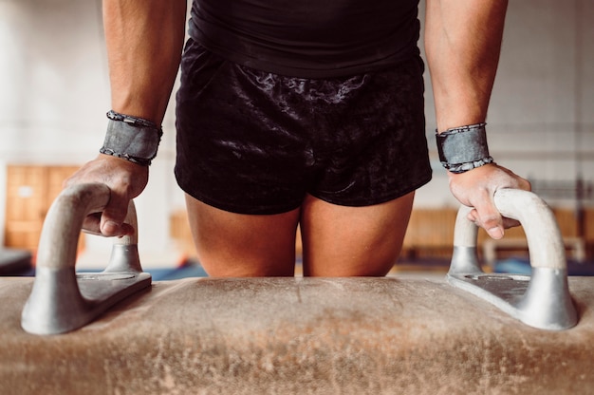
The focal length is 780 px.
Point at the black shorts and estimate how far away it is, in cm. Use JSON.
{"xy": [298, 135], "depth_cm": 112.0}
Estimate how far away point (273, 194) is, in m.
1.153
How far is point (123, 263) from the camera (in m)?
0.992
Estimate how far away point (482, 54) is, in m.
1.107
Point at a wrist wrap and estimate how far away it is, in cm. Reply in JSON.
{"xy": [131, 139], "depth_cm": 97.4}
